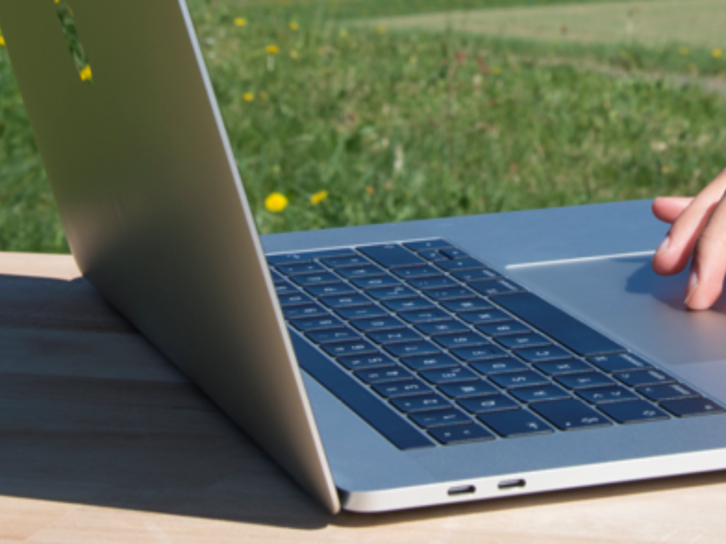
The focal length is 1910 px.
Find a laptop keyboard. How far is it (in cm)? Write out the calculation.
Location: (460, 346)
Opposite edges: (276, 293), (721, 409)
Size in the image = √((721 - 276)² + (409 - 293)²) = 460 px
Actual size ≈ 15.0 cm
Depth = focal length × actual size / size in the image = 1910 × 15.0 / 460 = 62.3 cm
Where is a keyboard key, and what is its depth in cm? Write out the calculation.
Location: (556, 324)
Opposite edges: (493, 296), (617, 352)
Size in the image = √((617 - 493)² + (352 - 296)²) = 136 px
Actual size ≈ 4.7 cm
Depth = focal length × actual size / size in the image = 1910 × 4.7 / 136 = 66.0 cm
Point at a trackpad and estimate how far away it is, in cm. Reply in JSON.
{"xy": [721, 324], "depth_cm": 67.6}
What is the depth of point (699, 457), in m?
0.526
